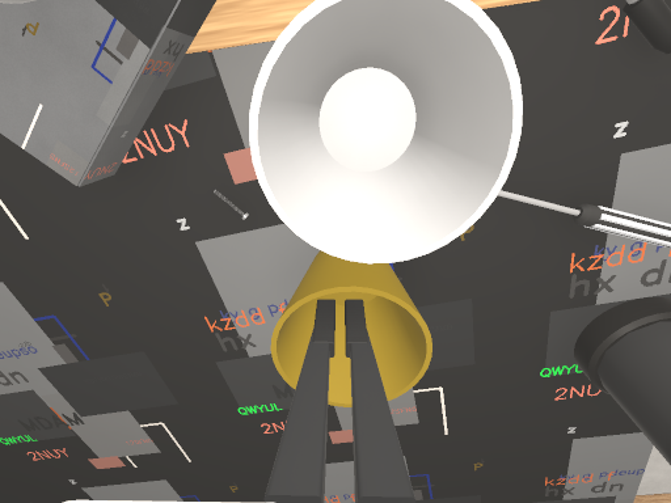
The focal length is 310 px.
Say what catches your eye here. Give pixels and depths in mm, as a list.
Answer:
- bolt (231, 204): 215 mm
- cup (383, 322): 222 mm
- plug (651, 21): 156 mm
- screwdriver (608, 220): 200 mm

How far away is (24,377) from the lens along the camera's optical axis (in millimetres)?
308

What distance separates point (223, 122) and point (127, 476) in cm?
43.8

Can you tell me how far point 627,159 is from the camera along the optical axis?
19.7 centimetres

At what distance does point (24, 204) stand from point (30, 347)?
0.489 ft

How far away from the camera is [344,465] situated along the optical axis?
356 mm

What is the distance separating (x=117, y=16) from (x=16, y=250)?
0.675 feet

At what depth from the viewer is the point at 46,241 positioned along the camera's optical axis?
23.8cm

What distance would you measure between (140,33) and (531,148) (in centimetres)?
22.2

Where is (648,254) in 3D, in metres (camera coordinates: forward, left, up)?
(0.226, -0.225, -0.002)

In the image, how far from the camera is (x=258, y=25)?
0.17 metres

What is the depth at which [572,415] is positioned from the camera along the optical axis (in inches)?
12.03

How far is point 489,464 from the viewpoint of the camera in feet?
1.13

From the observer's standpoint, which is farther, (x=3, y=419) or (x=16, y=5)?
(x=3, y=419)

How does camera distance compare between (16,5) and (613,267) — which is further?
(613,267)

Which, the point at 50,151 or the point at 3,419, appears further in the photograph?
the point at 3,419

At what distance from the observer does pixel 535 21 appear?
0.548 feet

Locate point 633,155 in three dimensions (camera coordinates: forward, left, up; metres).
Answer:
(0.196, -0.186, 0.060)
